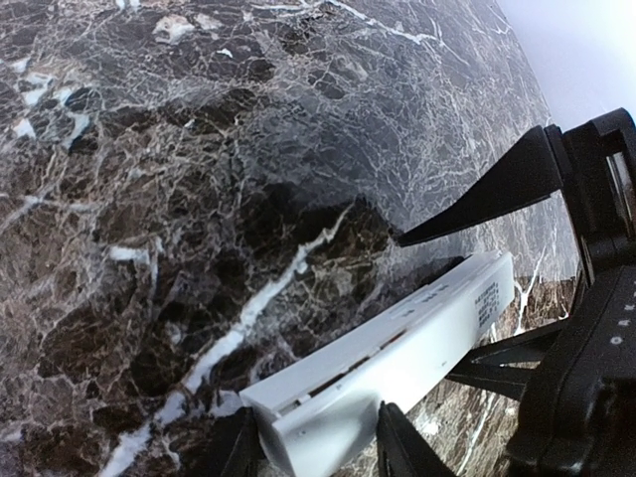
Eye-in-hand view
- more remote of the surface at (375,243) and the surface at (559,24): surface at (559,24)
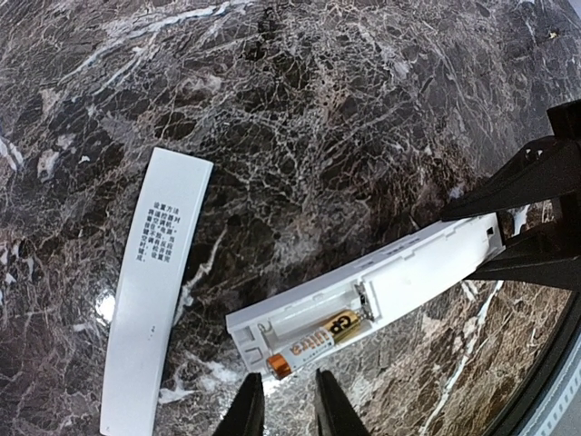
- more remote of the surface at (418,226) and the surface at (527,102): surface at (527,102)
